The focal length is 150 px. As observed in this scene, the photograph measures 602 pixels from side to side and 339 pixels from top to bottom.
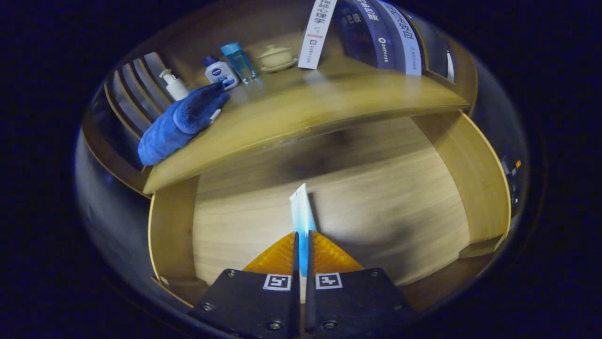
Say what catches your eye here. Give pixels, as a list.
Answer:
- blue towel [181, 122]
- desk [329, 108]

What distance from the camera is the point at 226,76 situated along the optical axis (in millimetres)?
253
